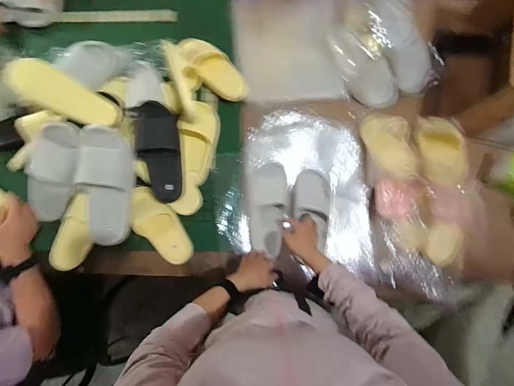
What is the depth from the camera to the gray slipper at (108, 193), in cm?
67.9
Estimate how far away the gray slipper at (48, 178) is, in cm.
68.2
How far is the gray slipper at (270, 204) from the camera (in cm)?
71.7
